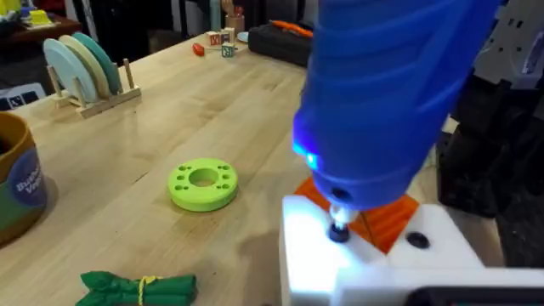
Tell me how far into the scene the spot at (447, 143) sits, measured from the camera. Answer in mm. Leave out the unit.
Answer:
507
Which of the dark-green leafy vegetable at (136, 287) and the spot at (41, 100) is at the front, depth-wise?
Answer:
dark-green leafy vegetable at (136, 287)
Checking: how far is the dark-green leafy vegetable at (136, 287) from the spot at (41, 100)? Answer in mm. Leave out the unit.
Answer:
483
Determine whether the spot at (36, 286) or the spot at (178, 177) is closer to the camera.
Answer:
spot at (36, 286)
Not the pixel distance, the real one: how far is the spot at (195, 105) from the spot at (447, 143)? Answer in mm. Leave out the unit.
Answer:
451
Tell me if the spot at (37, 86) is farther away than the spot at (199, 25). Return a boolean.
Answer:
false
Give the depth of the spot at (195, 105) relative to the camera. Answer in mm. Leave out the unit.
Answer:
601
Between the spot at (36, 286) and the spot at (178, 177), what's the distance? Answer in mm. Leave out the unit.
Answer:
176
